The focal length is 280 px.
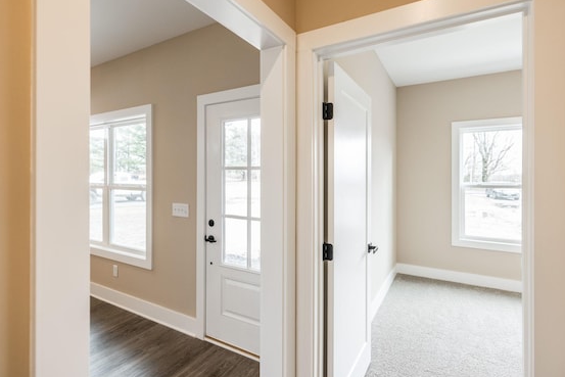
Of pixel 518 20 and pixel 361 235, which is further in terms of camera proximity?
pixel 518 20

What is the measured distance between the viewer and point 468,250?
12.4ft

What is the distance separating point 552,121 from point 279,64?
3.47 ft

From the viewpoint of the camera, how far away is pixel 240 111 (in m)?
2.22

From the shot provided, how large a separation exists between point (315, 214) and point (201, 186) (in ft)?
4.40

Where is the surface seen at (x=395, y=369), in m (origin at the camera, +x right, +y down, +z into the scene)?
(0.85, 1.35, 2.11)

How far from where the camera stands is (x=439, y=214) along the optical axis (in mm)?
3968

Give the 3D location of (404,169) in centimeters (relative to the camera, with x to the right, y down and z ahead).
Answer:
(184, -30, 418)

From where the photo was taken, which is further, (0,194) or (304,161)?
(304,161)

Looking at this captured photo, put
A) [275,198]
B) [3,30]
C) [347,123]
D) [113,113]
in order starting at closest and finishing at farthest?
[3,30] → [275,198] → [347,123] → [113,113]

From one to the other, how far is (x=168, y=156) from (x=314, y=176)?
1.78 m

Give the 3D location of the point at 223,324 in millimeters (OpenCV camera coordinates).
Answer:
(-486, 1118, 2355)

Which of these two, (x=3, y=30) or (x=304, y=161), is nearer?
(x=3, y=30)

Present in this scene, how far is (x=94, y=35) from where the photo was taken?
2511 mm

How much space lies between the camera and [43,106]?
549 mm

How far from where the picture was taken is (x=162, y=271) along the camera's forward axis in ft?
8.92

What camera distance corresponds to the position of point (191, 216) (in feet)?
8.27

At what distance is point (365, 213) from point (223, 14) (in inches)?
59.1

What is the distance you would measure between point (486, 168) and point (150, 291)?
171 inches

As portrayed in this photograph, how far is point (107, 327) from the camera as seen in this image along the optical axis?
2671 mm

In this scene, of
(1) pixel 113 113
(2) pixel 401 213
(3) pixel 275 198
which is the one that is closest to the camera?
(3) pixel 275 198

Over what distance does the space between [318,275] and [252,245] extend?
3.05ft

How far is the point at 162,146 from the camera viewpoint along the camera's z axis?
268 centimetres
